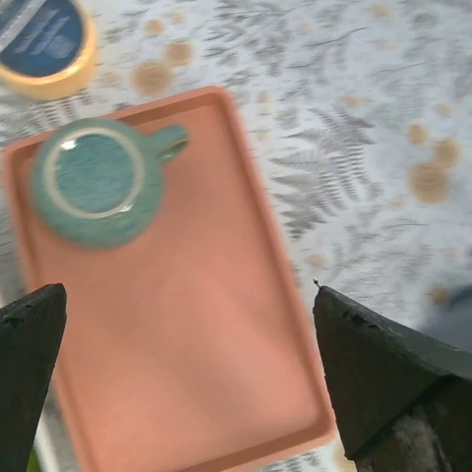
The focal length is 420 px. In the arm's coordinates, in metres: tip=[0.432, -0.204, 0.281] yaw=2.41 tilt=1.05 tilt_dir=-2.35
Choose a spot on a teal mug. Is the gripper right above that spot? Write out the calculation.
Teal mug: pixel (93, 183)
Going straight down, the gripper lands at: (167, 306)
Gap right in the picture ≈ -0.059 m
Gap up in the picture ≈ 0.090 m
Picture right, in the arm's axes = (cos(yaw), sin(yaw)) = (cos(2.41), sin(2.41)) = (-0.744, 0.668)
Picture up, in the arm's axes = (-sin(yaw), cos(yaw)) = (-0.668, -0.744)
Move = gap right × picture right + gap up × picture up = -0.059 × (-0.744, 0.668) + 0.090 × (-0.668, -0.744) = (-0.016, -0.106) m
New position = tip + move = (0.432, -0.204) + (-0.016, -0.106) = (0.416, -0.310) m
Length of the move = √((-0.016)² + (-0.106)²) = 0.107 m
Lined up (within 0.02 m)? 0.107 ≥ 0.02, so no
